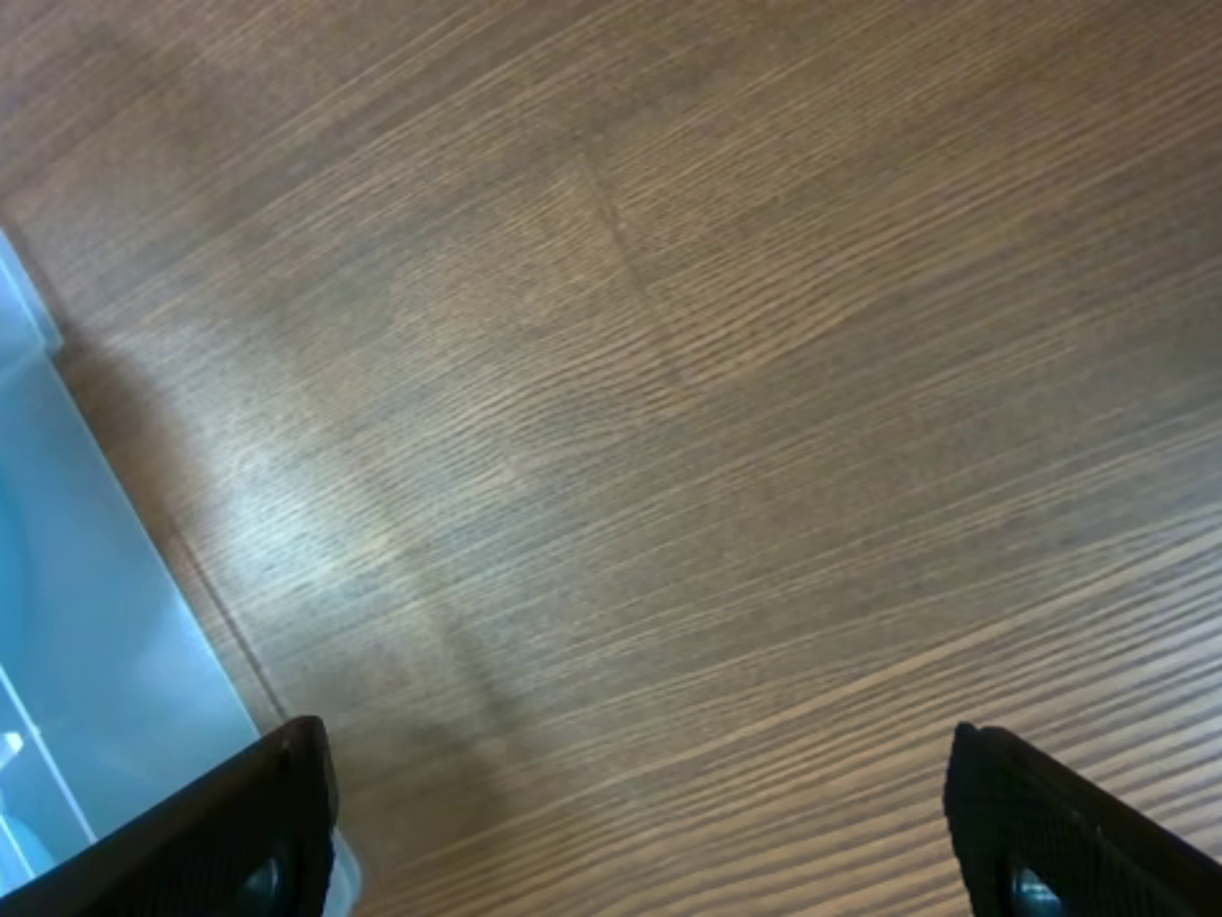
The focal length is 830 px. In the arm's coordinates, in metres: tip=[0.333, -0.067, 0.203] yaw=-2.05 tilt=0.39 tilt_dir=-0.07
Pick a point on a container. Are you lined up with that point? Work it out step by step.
Container: at (49, 704)
Where the gripper would land: (757, 510)
Error right in the image ~ -0.224 m
Error up in the image ~ -0.060 m
Image right, in the arm's axes = (cos(yaw), sin(yaw)) = (cos(-2.05), sin(-2.05)) = (-0.461, -0.887)
Image up, in the arm's axes = (-sin(yaw), cos(yaw)) = (0.887, -0.461)
Move = error right * image right + error up * image up = -0.224 * (-0.461, -0.887) + (-0.060) * (0.887, -0.461) = (0.050, 0.226) m
New position = tip + move = (0.333, -0.067) + (0.050, 0.226) = (0.383, 0.159) m
Length of the move = sqrt(0.050**2 + 0.226**2) = 0.231 m
Lined up (within 0.02 m)? 0.231 >= 0.02, so no
